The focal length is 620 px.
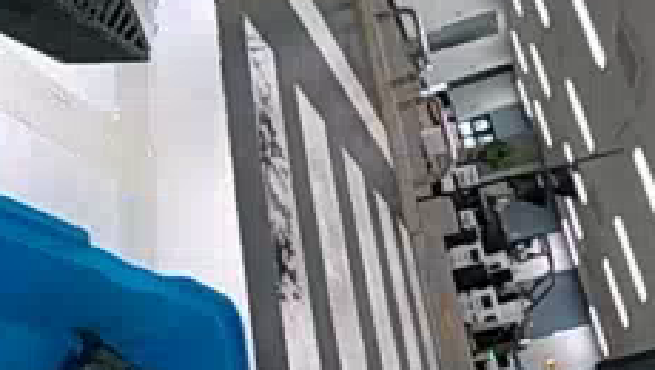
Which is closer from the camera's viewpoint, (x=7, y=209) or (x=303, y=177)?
(x=7, y=209)

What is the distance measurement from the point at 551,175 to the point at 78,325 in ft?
24.798

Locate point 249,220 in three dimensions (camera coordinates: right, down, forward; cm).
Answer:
(-33.4, 15.7, 270.7)

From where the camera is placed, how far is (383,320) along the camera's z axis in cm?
445.5

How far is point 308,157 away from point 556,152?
4.582m

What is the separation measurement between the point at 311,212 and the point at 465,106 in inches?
185.97

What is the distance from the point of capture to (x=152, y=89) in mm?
596

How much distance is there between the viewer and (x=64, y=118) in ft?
1.498

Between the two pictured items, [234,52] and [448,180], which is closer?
[234,52]

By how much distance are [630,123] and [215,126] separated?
21.030 feet

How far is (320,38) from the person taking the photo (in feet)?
17.113

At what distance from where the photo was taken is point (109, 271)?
0.340 metres

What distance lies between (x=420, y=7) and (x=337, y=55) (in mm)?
2725

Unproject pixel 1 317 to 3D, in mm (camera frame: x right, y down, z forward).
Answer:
(-174, 71, 339)

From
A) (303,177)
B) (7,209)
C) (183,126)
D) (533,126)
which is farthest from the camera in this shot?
(533,126)

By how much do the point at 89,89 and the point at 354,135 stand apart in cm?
495.5

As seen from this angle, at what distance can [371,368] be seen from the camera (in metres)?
3.862

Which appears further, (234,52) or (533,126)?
(533,126)

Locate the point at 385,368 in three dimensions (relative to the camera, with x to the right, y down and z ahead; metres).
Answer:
(0.403, 1.263, 4.163)

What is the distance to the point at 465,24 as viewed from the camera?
308.43 inches

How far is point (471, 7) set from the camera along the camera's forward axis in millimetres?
7775

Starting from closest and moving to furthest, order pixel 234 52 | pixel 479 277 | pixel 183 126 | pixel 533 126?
pixel 183 126, pixel 234 52, pixel 533 126, pixel 479 277

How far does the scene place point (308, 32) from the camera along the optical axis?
490.9 cm
